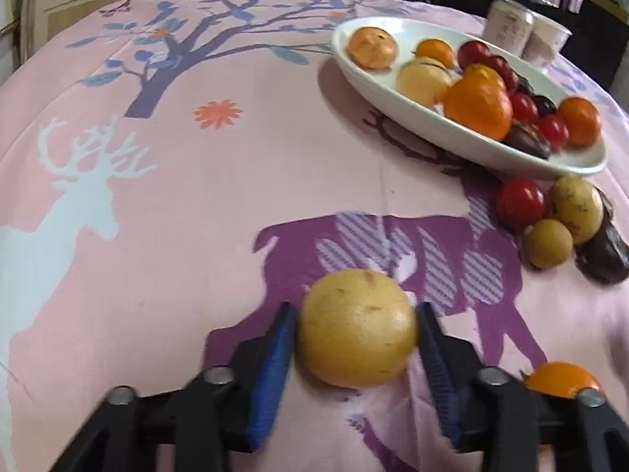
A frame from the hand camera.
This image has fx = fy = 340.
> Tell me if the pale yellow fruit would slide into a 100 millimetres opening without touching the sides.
yes
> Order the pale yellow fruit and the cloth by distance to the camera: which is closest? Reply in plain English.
Of the pale yellow fruit and the cloth, the one in front from the camera's view is the pale yellow fruit.
